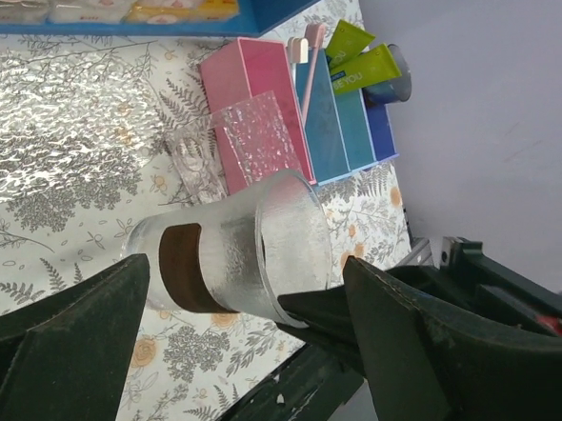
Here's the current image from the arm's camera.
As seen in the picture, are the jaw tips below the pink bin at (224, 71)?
Yes.
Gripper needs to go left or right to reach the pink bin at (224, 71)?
Left.
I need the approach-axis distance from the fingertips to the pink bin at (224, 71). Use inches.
Around 11.6 in forward.
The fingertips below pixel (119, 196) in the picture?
Yes.
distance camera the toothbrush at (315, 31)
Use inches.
About 17.7 in.
